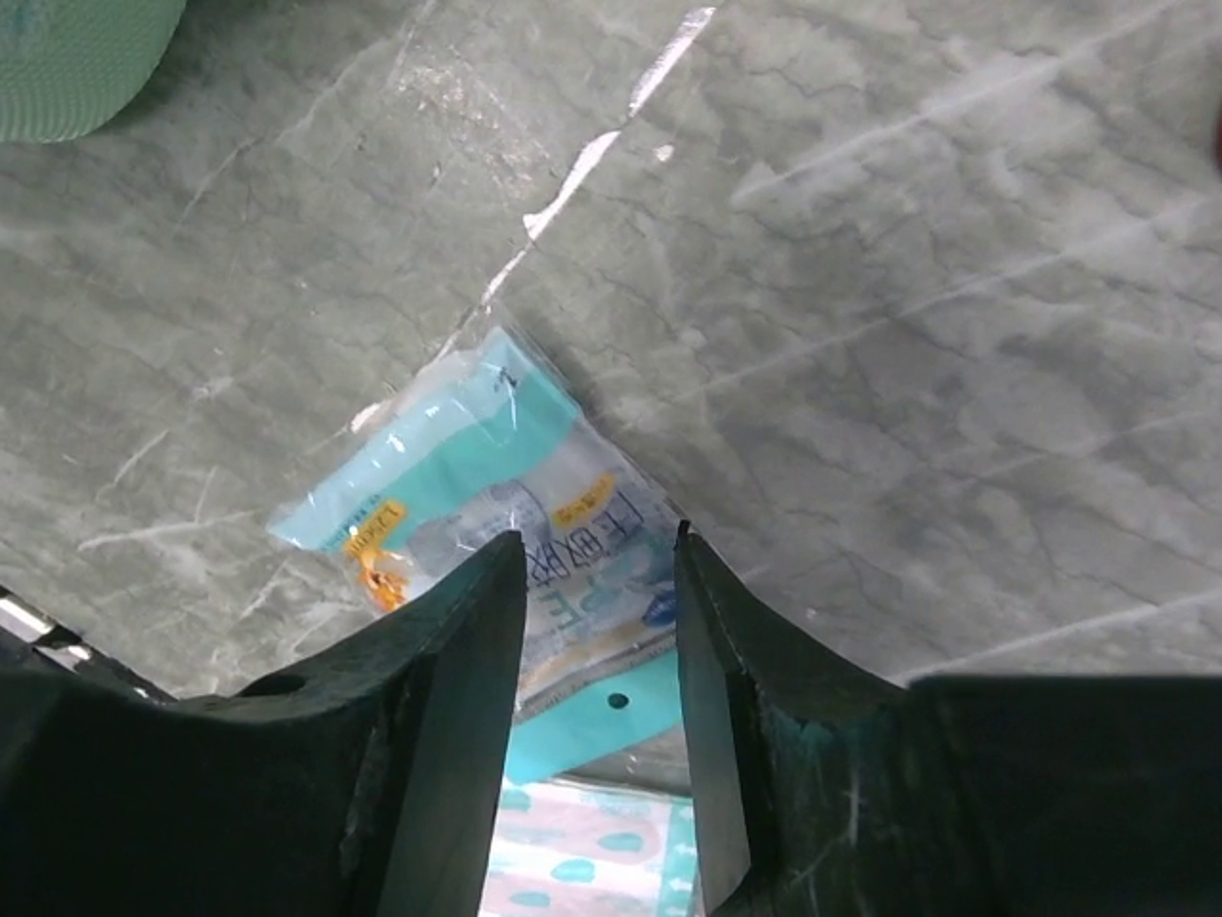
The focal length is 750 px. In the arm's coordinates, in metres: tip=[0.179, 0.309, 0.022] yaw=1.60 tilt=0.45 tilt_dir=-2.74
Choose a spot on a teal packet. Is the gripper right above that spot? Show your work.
Teal packet: pixel (485, 449)
Where the gripper would land: (598, 547)
Error right in the image ≈ -0.020 m
Error up in the image ≈ 0.021 m
Image right, in the arm's axes = (cos(yaw), sin(yaw)) = (cos(1.60), sin(1.60)) = (-0.029, 1.000)
Image up, in the arm's axes = (-sin(yaw), cos(yaw)) = (-1.000, -0.029)
Move = error right × image right + error up × image up = -0.020 × (-0.029, 1.000) + 0.021 × (-1.000, -0.029) = (-0.020, -0.021) m
New position = tip + move = (0.179, 0.309) + (-0.020, -0.021) = (0.159, 0.288) m
Distance to move = √((-0.020)² + (-0.021)²) = 0.029 m
Lined up (within 0.02 m)? 0.029 ≥ 0.02, so no
